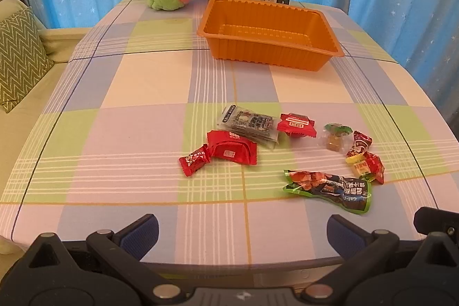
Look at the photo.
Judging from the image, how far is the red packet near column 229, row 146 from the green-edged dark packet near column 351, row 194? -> 16.0 cm
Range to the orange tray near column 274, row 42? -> 42.4 cm
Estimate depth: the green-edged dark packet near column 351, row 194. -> 29.3 cm
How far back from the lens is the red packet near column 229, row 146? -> 31.8 cm
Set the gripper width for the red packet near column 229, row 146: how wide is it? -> 3.4 cm
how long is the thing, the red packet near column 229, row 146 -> 6.3 cm
